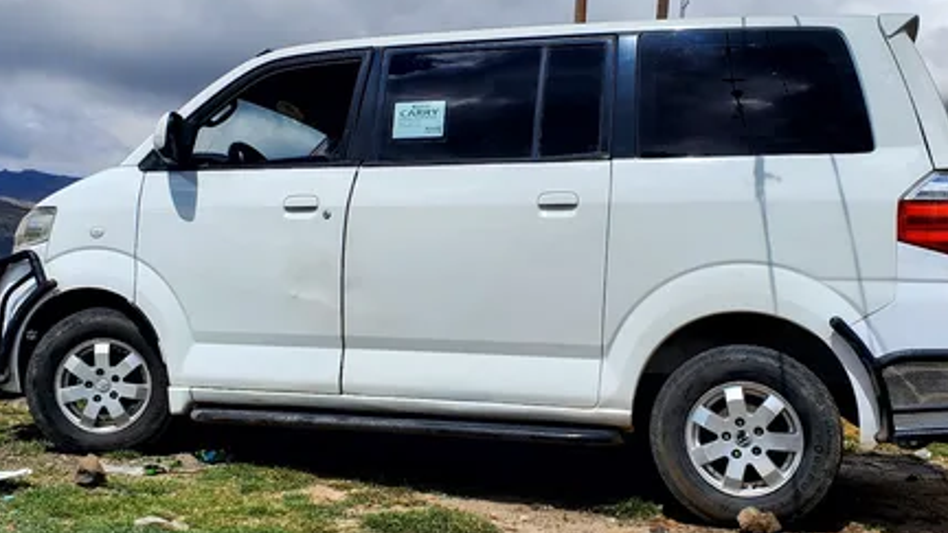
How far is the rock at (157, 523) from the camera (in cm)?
415.6
